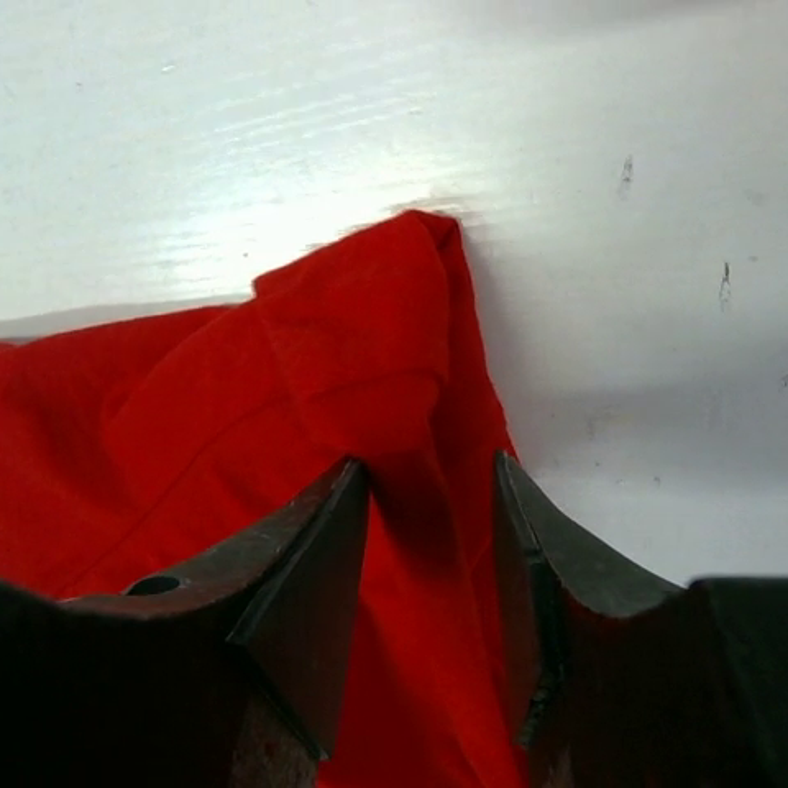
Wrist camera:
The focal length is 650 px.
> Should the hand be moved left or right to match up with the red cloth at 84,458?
left
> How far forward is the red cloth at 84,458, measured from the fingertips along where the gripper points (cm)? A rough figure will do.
4cm
